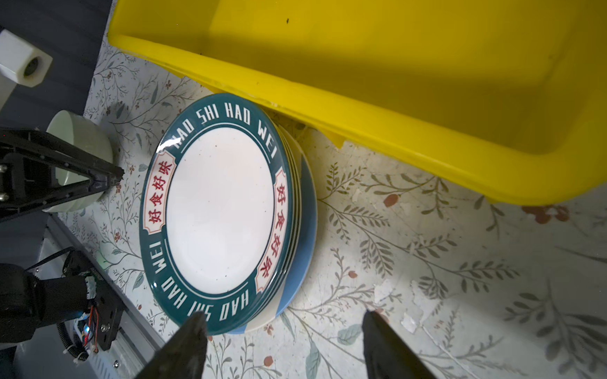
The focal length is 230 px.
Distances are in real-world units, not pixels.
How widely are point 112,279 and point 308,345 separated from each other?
0.343 m

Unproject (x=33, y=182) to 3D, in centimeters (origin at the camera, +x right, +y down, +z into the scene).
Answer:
(-26.3, -0.6, 20.8)

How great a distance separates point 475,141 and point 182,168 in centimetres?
25.8

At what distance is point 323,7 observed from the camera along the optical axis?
0.218m

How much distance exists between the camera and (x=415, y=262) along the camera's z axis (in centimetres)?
16.6

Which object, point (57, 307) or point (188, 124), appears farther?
point (57, 307)

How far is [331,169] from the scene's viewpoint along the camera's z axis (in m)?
0.203

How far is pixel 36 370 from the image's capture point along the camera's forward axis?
1.430ft

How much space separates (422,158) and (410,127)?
11 mm

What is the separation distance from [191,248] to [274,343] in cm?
11.7

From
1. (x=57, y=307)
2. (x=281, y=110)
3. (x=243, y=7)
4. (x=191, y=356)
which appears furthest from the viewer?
(x=57, y=307)

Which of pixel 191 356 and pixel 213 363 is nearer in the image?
pixel 191 356

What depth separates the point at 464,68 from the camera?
16.4 cm

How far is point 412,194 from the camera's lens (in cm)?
17.3

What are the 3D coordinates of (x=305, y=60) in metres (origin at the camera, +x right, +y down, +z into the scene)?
(0.001, -0.113, 0.220)

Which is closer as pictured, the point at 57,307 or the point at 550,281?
the point at 550,281

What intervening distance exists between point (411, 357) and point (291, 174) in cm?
11.9

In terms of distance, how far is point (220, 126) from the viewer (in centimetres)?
22.4

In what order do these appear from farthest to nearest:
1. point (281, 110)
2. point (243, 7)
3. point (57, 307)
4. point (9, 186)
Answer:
point (57, 307) → point (243, 7) → point (9, 186) → point (281, 110)

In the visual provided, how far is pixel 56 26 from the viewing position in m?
0.458

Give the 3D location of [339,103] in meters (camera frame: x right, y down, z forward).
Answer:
(0.014, -0.034, 0.100)

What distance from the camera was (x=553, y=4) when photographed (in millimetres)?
148

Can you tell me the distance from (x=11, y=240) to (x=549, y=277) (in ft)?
2.827
